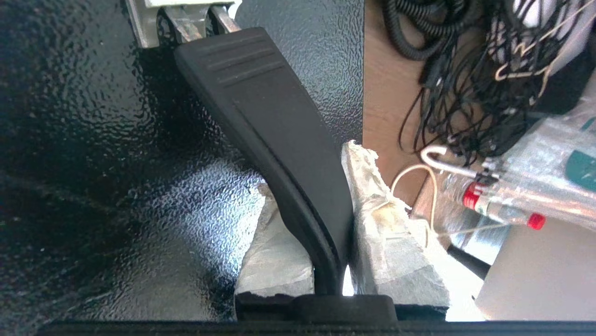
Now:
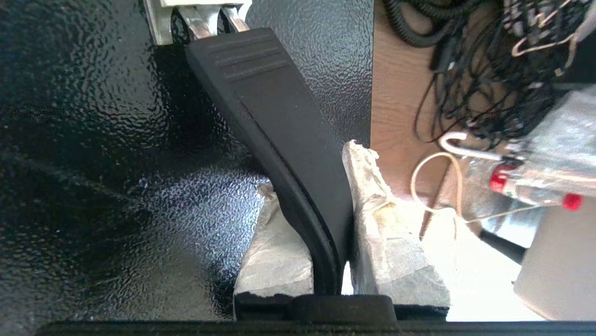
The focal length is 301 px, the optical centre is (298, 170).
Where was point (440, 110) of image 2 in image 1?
[424, 124]
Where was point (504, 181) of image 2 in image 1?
[477, 197]
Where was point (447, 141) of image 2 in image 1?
[427, 154]
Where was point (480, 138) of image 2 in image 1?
[457, 155]
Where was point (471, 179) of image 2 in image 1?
[446, 194]
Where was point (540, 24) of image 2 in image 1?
[521, 53]
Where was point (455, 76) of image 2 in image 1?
[440, 93]
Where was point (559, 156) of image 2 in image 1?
[530, 177]
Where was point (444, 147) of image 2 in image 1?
[424, 159]
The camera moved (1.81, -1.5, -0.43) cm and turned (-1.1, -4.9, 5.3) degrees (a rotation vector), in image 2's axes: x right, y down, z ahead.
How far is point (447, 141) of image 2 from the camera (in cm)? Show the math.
Same point in image 1: (427, 154)
Lens distortion: small
Without the rotation = (427, 154) rotated by (1.1, 4.9, -5.3) degrees = (456, 134)
Parallax in x = 456 − 447 = 9 px, too small to triangulate
Depth by eye ≈ 65.6 cm
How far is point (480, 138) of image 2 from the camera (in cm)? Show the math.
Same point in image 1: (457, 155)
Lens distortion: small
Without the rotation = (457, 155) rotated by (1.1, 4.9, -5.3) degrees = (489, 132)
Parallax in x = 489 − 480 = 9 px, too small to triangulate
Depth by eye ≈ 70.4 cm
